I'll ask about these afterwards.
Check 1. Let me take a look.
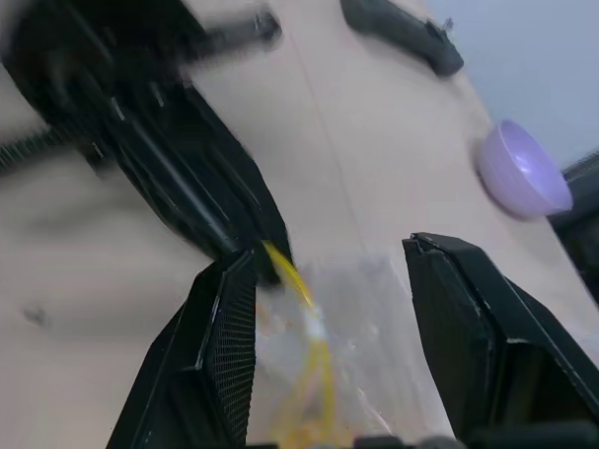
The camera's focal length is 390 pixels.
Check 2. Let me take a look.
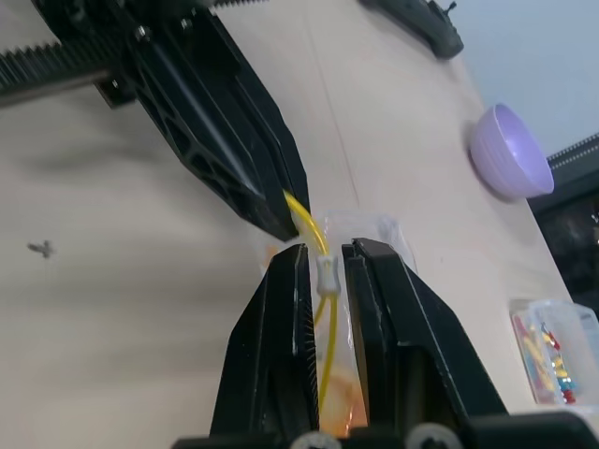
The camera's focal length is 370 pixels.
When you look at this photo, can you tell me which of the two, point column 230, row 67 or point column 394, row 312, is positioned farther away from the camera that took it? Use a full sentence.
Seen from the camera, of point column 230, row 67 and point column 394, row 312 the further one is point column 230, row 67.
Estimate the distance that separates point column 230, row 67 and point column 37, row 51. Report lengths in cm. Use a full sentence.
A straight line from point column 230, row 67 to point column 37, row 51 would be 5.6 cm long.
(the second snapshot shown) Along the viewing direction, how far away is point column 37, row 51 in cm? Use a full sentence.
Point column 37, row 51 has a depth from the camera of 10.7 cm.
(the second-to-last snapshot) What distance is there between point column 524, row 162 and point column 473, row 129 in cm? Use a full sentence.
The straight-line distance between point column 524, row 162 and point column 473, row 129 is 9.1 cm.
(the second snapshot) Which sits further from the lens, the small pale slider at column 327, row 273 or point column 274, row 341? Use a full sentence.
As for point column 274, row 341 and the small pale slider at column 327, row 273, the farther away is the small pale slider at column 327, row 273.
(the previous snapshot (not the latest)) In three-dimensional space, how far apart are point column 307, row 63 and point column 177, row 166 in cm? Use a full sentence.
The 3D distance between point column 307, row 63 and point column 177, row 166 comes to 29.1 cm.
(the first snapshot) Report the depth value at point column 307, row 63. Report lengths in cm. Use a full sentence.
The z-distance from the camera to point column 307, row 63 is 36.6 cm.
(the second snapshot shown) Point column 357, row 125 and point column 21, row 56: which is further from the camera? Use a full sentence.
Comparing point column 357, row 125 with point column 21, row 56, the object at greater depth is point column 357, row 125.
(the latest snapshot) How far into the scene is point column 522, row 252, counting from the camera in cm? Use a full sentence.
The distance between the camera and point column 522, row 252 comes out to 45.4 cm.
